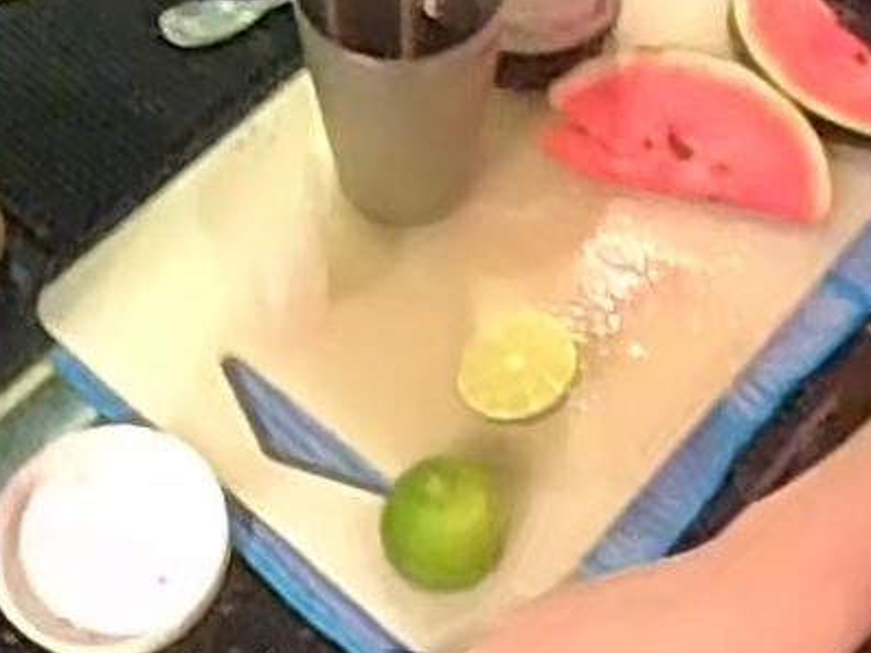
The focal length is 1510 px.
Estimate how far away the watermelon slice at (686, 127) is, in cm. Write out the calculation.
Edges: (550, 103), (828, 159)
Physical size: about 13.1 cm
Apparent size = sqrt((828 - 550)^2 + (159 - 103)^2) = 284 px
Distance = focal length * physical size / apparent size = 1510 * 13.1 / 284 = 69.7 cm
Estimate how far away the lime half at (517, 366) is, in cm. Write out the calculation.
Edges: (457, 367), (580, 367)
Physical size: about 5.1 cm
Apparent size = 580 - 457 = 123 px
Distance = focal length * physical size / apparent size = 1510 * 5.1 / 123 = 62.6 cm
